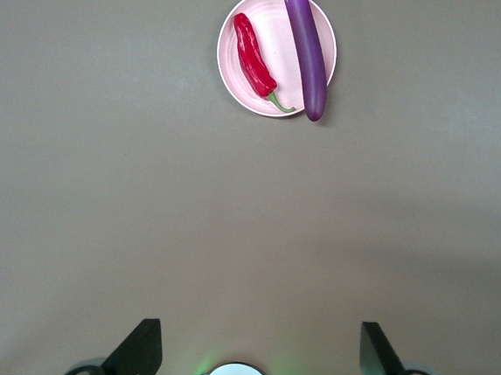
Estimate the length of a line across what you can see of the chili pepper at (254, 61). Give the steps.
Physical size ≈ 15.1 cm
Edge pixels: (233, 21), (277, 106)
Size in pixels = √((277 - 233)² + (106 - 21)²) = 96 px
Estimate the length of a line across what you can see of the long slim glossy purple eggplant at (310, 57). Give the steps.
Physical size ≈ 3.8 cm
Edge pixels: (298, 60), (322, 56)
Size in pixels = √((322 - 298)² + (60 - 56)²) = 24 px
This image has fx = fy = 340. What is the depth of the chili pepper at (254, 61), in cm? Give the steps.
Depth = focal length · physical size / size in pixels = 340 · 15.1 / 96 = 53.5 cm
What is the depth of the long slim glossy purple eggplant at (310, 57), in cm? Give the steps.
Depth = focal length · physical size / size in pixels = 340 · 3.8 / 24 = 53.8 cm
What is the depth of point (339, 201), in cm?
63.9
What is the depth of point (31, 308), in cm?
71.7
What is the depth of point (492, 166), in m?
0.611
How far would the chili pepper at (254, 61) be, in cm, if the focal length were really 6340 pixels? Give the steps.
Depth = focal length · physical size / size in pixels = 6340 · 15.1 / 96 = 997.2 cm
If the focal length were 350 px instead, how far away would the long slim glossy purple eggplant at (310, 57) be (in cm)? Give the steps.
Depth = focal length · physical size / size in pixels = 350 · 3.8 / 24 = 55.4 cm
